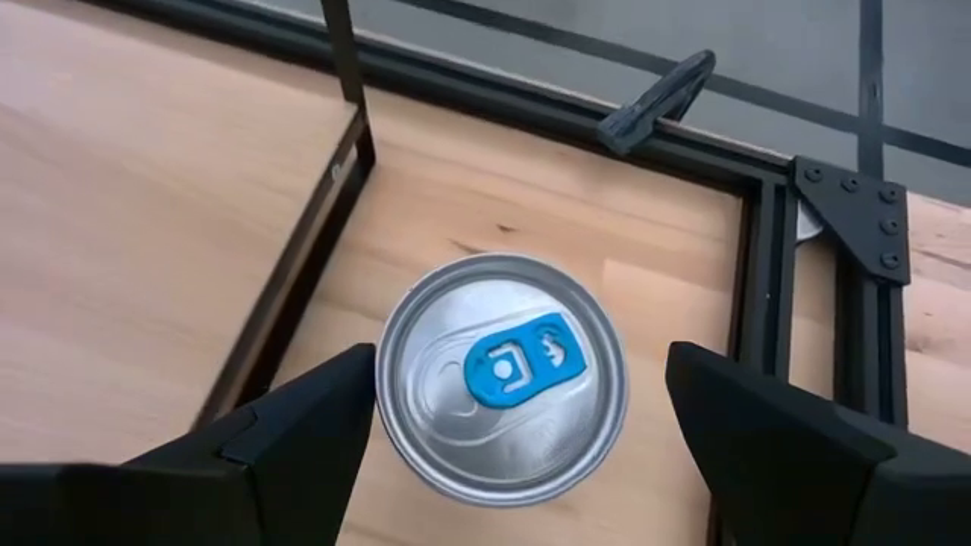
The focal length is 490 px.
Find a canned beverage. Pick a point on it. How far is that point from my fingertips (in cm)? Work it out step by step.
Where the fingertips would meet: at (531, 359), depth ≈ 10.9 cm
Canned beverage: at (501, 372), depth ≈ 10.6 cm
Ahead = object depth − fingertip depth = 10.6 − 10.9 = -0.3 cm
Right of the fingertips ≈ -0.7 cm
Down from the fingertips ≈ 0.2 cm
Straight-line distance = √(ahead² + right² + down²) = √((-0.3)² + (-0.7)² + 0.2²) = 0.8 cm
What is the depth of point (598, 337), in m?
0.111
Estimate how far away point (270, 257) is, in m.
0.200
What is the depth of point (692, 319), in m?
0.255
